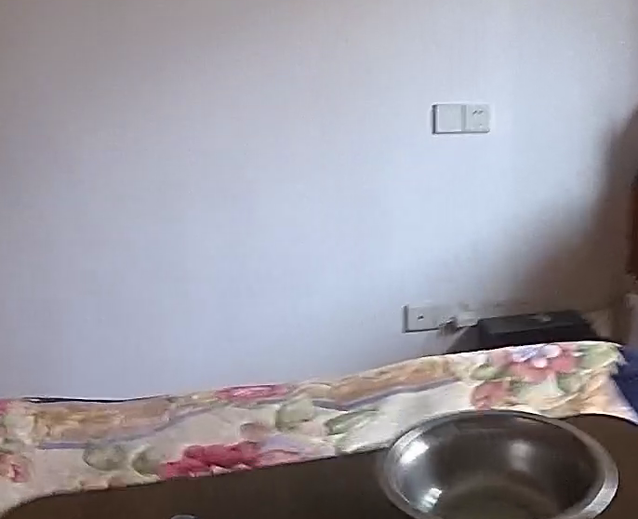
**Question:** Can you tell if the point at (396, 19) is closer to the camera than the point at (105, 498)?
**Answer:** No

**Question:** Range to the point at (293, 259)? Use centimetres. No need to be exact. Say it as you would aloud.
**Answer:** One hundred eighty-five centimetres

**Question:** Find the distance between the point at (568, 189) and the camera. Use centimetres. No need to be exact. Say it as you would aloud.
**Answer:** One hundred eighty-nine centimetres

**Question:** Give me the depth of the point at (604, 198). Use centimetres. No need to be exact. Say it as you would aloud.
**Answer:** One hundred ninety-one centimetres

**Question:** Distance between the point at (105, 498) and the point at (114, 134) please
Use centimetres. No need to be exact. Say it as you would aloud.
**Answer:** One hundred forty-three centimetres

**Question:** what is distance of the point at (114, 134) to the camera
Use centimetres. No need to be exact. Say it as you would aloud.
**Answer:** One hundred seventy centimetres

